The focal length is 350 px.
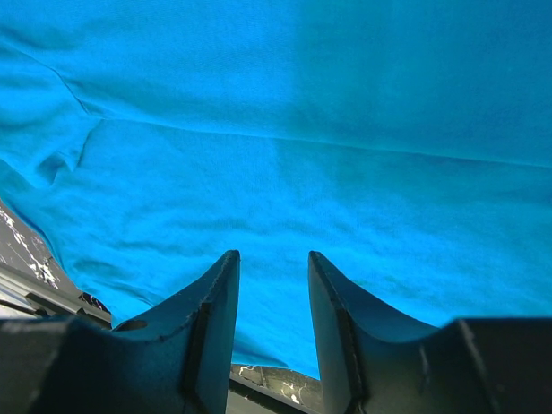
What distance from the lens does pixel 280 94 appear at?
0.518ft

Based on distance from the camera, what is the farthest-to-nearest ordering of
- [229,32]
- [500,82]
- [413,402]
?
[229,32] > [500,82] > [413,402]

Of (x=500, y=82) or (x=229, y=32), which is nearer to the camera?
(x=500, y=82)

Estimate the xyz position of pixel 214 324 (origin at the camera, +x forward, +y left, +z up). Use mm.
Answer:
(89, 16, -30)

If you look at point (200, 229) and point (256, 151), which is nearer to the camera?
point (256, 151)

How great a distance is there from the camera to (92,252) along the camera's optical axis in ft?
1.137

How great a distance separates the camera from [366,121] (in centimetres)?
14.6

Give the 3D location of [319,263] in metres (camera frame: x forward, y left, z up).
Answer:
(0.124, -0.015, -0.020)

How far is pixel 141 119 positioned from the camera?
0.677ft

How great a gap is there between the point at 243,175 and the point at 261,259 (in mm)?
63

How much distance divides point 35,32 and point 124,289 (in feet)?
0.776

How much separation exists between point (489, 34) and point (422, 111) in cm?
3.2

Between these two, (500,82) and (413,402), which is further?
(500,82)

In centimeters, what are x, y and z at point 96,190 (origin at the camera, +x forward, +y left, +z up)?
(28.0, 14.4, 1.3)

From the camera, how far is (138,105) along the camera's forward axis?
20.0 cm

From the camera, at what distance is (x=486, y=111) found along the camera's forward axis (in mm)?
124

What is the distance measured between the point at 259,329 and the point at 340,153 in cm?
17.8

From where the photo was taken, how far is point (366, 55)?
0.132 metres

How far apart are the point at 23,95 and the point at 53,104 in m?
0.028

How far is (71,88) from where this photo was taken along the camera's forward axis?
21.8 cm

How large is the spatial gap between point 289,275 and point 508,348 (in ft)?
0.650

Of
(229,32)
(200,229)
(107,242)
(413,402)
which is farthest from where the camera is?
(107,242)

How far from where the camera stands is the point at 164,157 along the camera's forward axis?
219 mm
